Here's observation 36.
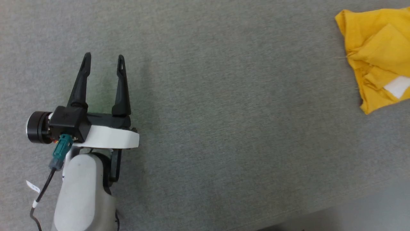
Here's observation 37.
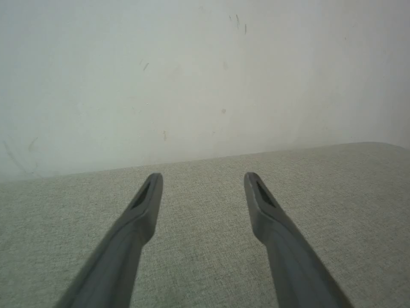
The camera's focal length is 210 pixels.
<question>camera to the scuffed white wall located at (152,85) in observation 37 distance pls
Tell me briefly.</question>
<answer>That's 37.5cm.</answer>
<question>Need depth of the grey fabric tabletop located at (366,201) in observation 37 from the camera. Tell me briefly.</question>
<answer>Around 24.0cm.</answer>
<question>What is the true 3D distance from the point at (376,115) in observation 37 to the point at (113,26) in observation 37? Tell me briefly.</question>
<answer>About 72.9cm, straight-line.</answer>
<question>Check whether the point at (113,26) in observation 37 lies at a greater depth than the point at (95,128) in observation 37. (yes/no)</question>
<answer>No.</answer>
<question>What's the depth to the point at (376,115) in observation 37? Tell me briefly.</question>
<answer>It's about 60.7cm away.</answer>
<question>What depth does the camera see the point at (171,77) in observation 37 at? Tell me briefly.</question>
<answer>Around 37.9cm.</answer>
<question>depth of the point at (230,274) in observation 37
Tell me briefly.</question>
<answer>15.6cm or so.</answer>
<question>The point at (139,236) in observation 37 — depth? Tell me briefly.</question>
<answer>About 7.8cm.</answer>
